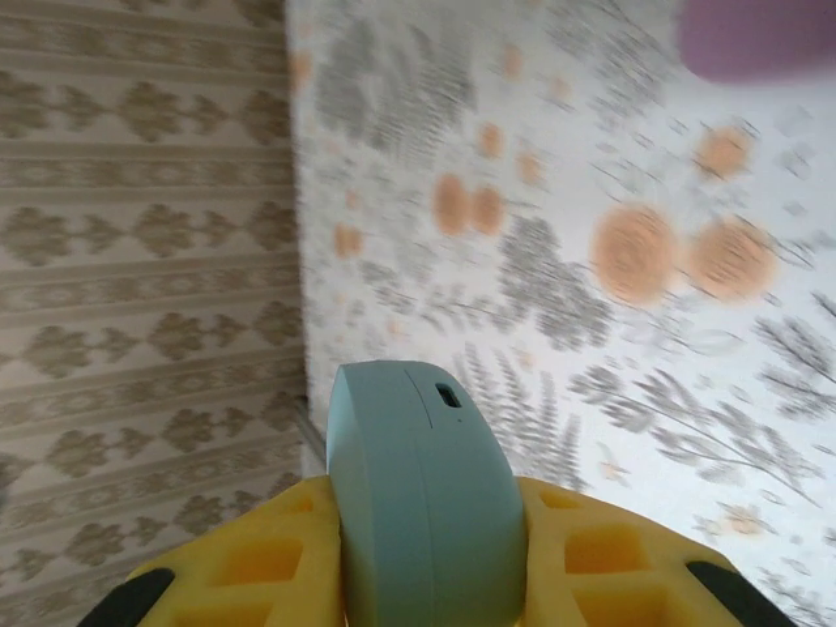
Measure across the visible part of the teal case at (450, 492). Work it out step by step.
Physical size ≈ 2.8 cm
Edges: (338, 504), (517, 486)
Apparent size = √((517 - 338)² + (504 - 486)²) = 180 px
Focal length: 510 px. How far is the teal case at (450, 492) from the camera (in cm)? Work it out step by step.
Distance from the camera = focal length × physical size / apparent size = 510 × 2.8 / 180 = 7.9 cm
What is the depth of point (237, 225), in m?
0.69
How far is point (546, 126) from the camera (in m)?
0.25
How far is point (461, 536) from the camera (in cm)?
7.1
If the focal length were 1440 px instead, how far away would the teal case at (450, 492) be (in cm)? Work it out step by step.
Distance from the camera = focal length × physical size / apparent size = 1440 × 2.8 / 180 = 22.4 cm
